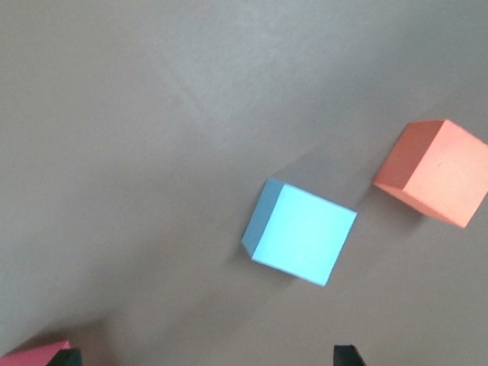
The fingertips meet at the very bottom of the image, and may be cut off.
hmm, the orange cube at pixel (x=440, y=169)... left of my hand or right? right
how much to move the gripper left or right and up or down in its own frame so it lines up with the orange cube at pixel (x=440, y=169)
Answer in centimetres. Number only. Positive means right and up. 16.5, 6.4
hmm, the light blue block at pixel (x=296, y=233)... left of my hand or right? right
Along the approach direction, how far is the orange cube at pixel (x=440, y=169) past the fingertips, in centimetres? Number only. 16.0
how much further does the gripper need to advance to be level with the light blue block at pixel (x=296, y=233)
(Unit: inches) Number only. 5.9
